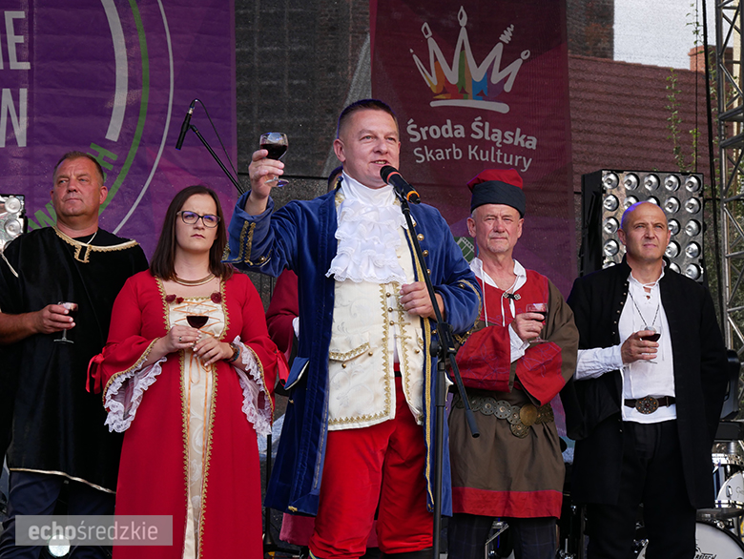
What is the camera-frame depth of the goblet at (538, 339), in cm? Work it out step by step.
Opposite edges: (536, 302), (540, 343)
Physical size parallel to the image plane ≈ 14.2 cm
Apparent size = sqrt((540 - 536)^2 + (343 - 302)^2) = 41 px
Focal length ≈ 2360 px
Depth = focal length * physical size / apparent size = 2360 * 14.2 / 41 = 817.4 cm
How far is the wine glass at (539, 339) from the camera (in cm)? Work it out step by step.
Opposite edges: (536, 302), (539, 343)
Physical size parallel to the image plane ≈ 14.0 cm
Apparent size = sqrt((539 - 536)^2 + (343 - 302)^2) = 41 px
Depth = focal length * physical size / apparent size = 2360 * 14.0 / 41 = 805.9 cm
